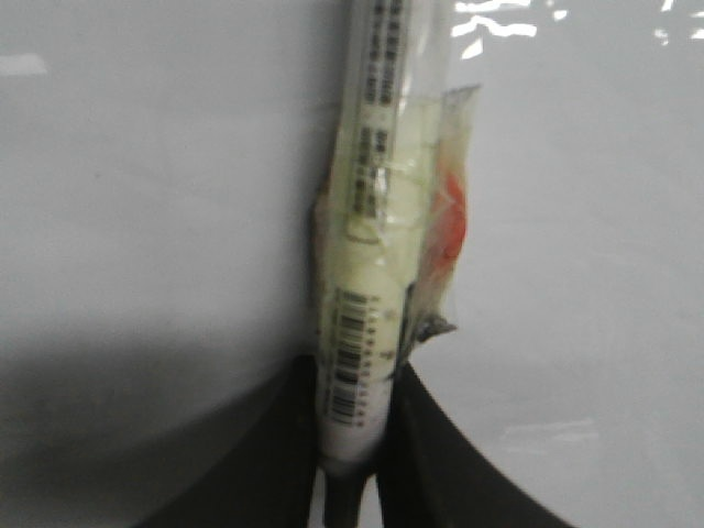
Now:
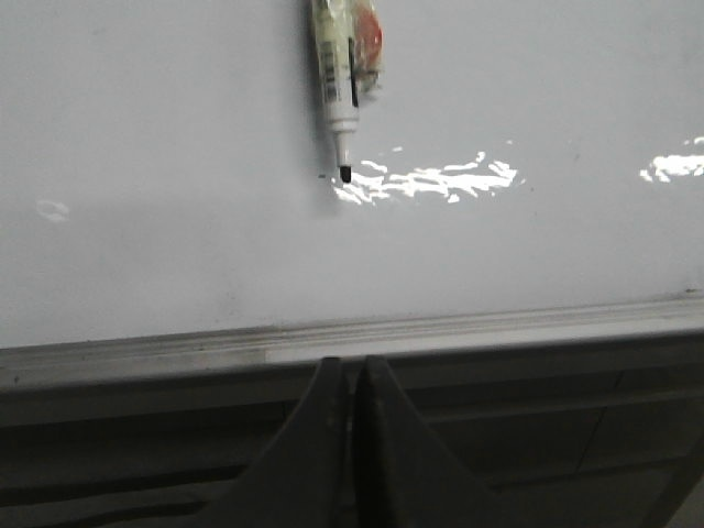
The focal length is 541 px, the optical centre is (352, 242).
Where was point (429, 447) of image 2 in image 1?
on the gripper
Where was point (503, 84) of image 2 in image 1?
[685, 334]
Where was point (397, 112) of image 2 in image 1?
[472, 395]
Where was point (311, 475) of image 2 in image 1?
on the gripper
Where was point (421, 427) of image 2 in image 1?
on the gripper
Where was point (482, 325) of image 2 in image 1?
out of view
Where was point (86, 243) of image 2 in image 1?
out of view
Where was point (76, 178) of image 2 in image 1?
out of view
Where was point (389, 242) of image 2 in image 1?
out of view
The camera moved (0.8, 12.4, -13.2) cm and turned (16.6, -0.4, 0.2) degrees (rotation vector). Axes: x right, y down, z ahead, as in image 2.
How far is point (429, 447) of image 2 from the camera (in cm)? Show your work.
Match in image 1: it moves with the camera, so can't triangulate
Depth ≈ 8.0 cm
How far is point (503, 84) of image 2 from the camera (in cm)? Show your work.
Match in image 1: (685, 334)
Lens distortion: small
Corrected for the turn = (685, 334) rotated by (-16.6, 0.4, -0.2) degrees = (724, 508)
Shift in y = 508 - 84 = 424 px
Pixels from centre = 508 - 242 = 266 px
Depth = (focal length * move down - pixels from centre * move ahead) / shift = (541 * 12.4 - 266 * (-13.2)) / 424 = (6708.4 - (-3511.2)) / 424 = 10219.6 / 424 = 24.1 cm
